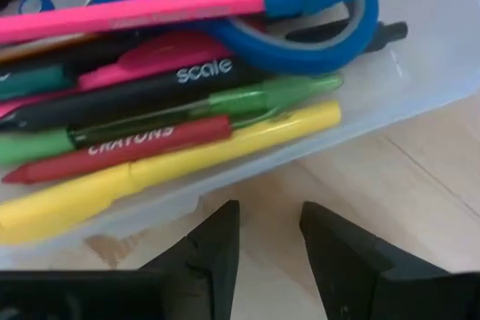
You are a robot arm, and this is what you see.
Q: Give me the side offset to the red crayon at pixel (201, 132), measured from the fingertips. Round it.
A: 1 in left
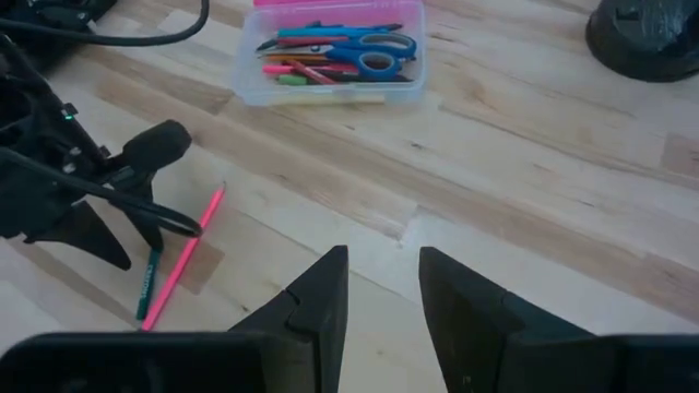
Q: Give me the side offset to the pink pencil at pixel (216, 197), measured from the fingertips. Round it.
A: 6 in left
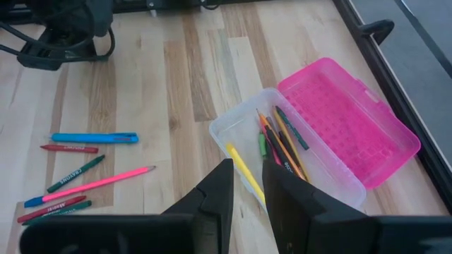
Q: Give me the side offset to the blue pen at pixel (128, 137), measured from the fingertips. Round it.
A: 7 in left
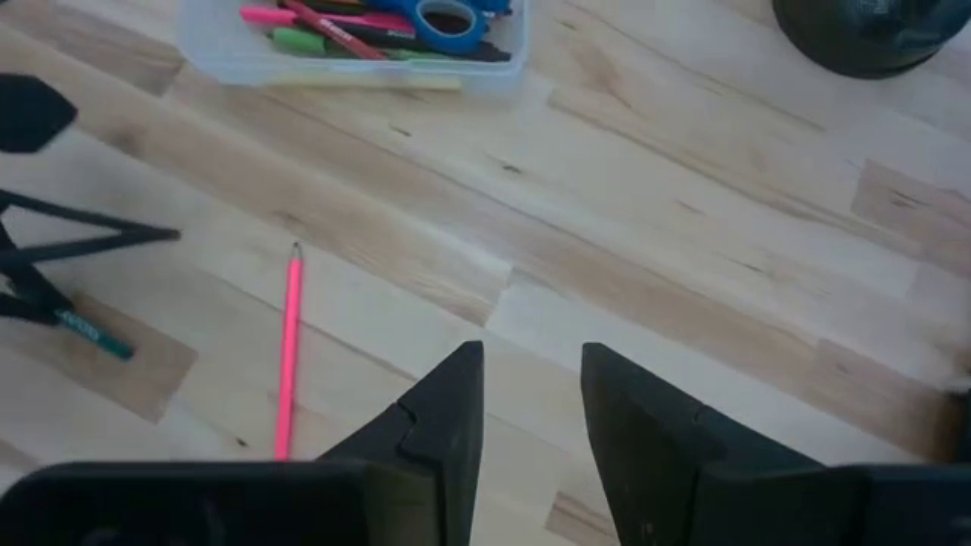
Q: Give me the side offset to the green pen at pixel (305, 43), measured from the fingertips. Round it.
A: 5 in left
